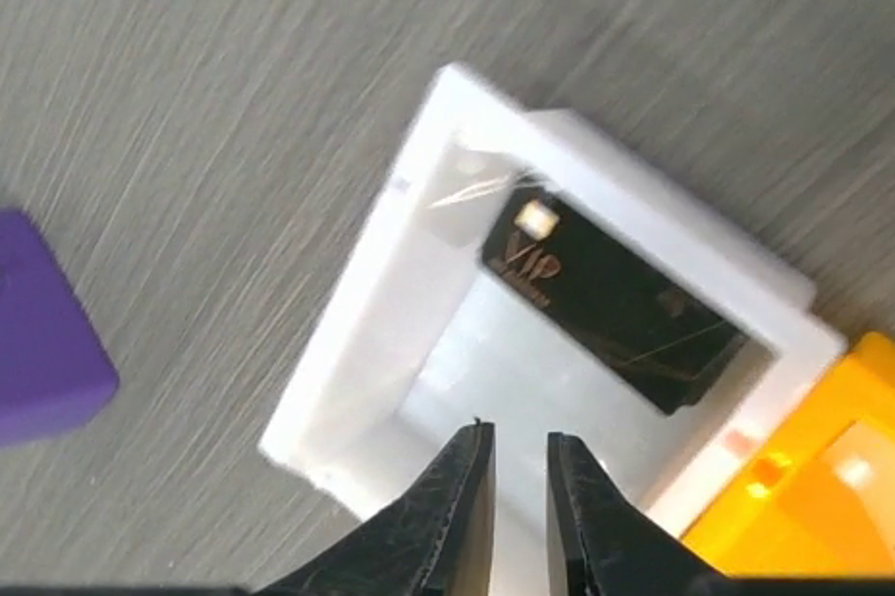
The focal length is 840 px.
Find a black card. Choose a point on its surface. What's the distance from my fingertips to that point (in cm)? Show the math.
Where the fingertips would meet: pixel (512, 449), depth ~ 14.9 cm
Black card: pixel (658, 336), depth ~ 27.0 cm
Forward = object depth - fingertip depth = 27.0 - 14.9 = 12.1 cm
Right of the fingertips ~ 4.5 cm
Down from the fingertips ~ -2.3 cm
Total distance = sqrt(forward**2 + right**2 + down**2) = sqrt(12.1**2 + 4.5**2 + (-2.3)**2) = 13.1 cm
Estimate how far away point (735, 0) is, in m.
0.252
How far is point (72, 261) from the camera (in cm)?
40.8
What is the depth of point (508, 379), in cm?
31.6
